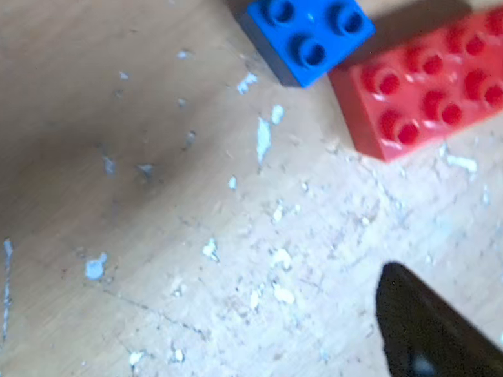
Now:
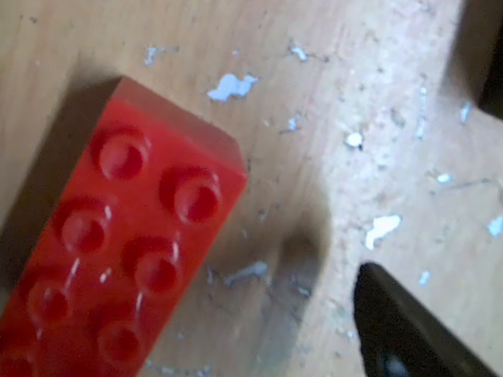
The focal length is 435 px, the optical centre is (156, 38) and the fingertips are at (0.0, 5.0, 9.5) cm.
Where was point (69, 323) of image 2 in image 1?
[441, 83]
